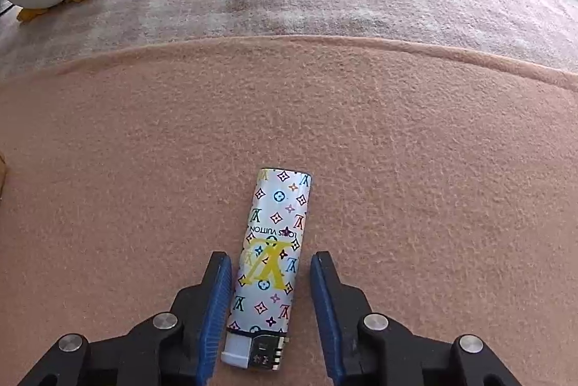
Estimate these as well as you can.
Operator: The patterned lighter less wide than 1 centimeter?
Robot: No.
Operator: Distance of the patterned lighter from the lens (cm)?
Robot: 12.0 centimeters.
